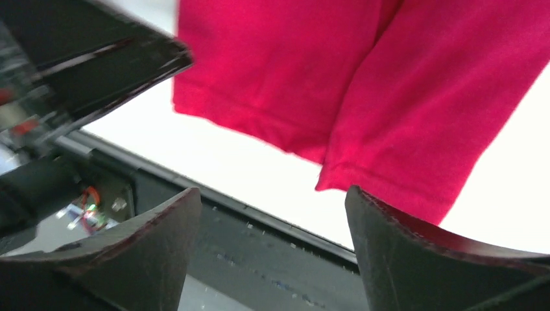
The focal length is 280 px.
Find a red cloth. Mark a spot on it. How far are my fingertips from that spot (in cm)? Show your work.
Where the fingertips would meet: pixel (271, 186), depth ≈ 14.9 cm
Red cloth: pixel (379, 84), depth ≈ 16.0 cm
Ahead = object depth - fingertip depth = 16.0 - 14.9 = 1.1 cm
Right of the fingertips ≈ 6.2 cm
Down from the fingertips ≈ -5.8 cm
Total distance = √(ahead² + right² + down²) = √(1.1² + 6.2² + (-5.8)²) = 8.6 cm
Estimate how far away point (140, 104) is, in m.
0.250
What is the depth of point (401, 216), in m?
0.096
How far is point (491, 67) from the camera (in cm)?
13.9
